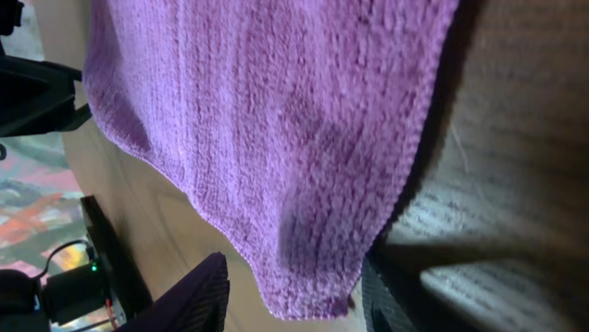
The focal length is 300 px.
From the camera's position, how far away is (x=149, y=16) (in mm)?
175

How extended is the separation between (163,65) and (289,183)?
0.119 m

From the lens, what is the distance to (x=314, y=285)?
103 mm

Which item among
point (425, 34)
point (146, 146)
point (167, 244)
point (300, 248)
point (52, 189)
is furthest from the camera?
point (52, 189)

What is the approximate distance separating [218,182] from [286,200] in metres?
0.054

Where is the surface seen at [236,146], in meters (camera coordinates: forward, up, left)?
(0.130, 0.009, 0.025)

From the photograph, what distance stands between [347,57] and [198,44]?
87mm

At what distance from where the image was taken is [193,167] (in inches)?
6.48

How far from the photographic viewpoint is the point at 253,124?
118mm

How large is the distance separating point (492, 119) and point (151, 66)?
0.192 metres

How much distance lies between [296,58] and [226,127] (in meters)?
0.052

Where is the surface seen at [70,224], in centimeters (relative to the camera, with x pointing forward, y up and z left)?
(112.2, -22.3, 84.7)

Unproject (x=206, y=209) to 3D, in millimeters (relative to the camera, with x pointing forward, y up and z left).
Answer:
(160, -23, 47)

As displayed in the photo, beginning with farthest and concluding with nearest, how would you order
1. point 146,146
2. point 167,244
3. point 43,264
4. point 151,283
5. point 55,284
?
point 43,264, point 55,284, point 151,283, point 167,244, point 146,146

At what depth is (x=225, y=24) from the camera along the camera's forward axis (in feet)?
0.390

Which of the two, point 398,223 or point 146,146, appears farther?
point 146,146

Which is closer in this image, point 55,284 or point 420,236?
point 420,236

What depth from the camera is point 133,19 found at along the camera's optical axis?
19.6 cm

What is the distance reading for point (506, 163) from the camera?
0.062 m

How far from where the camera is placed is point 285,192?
10.8cm

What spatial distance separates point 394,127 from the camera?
0.244ft

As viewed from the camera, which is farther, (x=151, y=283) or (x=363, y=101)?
(x=151, y=283)

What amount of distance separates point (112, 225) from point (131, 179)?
19.6cm
